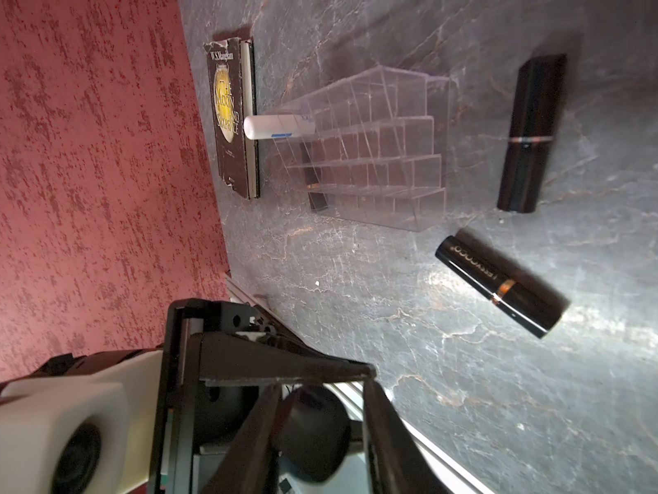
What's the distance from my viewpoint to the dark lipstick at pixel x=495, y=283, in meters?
0.19 meters.
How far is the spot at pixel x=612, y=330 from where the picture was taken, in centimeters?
Roughly 16 centimeters from the viewpoint.
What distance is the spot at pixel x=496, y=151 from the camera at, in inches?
It's roughly 7 inches from the lens.
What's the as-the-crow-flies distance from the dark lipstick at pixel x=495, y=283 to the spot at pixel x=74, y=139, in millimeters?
Around 745 millimeters.
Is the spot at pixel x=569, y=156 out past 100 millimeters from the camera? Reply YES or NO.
YES
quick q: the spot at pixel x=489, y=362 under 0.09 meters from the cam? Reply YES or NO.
NO
